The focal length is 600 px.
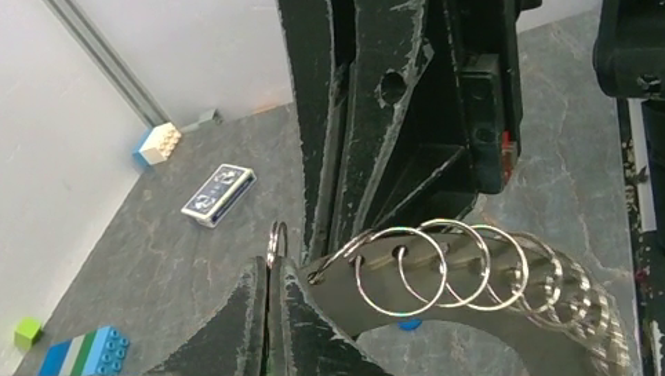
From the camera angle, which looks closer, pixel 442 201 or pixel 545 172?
pixel 442 201

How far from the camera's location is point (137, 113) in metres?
1.020

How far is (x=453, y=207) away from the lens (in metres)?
0.207

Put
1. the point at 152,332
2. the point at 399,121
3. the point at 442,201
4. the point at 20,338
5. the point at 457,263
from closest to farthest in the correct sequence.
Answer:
the point at 457,263 → the point at 399,121 → the point at 442,201 → the point at 152,332 → the point at 20,338

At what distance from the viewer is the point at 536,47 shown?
69.5 centimetres

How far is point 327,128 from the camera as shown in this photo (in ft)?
0.598

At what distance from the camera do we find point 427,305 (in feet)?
0.490

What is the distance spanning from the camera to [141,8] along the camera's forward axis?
2.938 feet

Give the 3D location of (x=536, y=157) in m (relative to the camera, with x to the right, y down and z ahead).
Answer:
(0.185, -0.028, 0.567)

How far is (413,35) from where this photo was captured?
0.543ft

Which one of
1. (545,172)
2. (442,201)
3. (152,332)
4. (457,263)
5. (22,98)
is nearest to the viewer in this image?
(457,263)

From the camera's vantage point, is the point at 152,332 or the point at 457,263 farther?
the point at 152,332

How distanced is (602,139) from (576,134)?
2.6cm

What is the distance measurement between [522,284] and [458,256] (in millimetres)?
16

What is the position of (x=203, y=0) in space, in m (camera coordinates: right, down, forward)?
(-0.189, -0.273, 0.859)

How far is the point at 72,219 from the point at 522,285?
2.782ft

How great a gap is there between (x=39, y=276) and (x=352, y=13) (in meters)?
0.778

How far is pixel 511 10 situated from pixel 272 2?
69.3 centimetres

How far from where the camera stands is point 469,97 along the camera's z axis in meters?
0.191

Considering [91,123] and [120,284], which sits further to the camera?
[91,123]

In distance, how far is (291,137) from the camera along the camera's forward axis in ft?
2.681

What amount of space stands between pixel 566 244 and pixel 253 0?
1.827 ft

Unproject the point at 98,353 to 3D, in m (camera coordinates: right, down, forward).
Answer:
(-0.250, 0.177, 0.613)
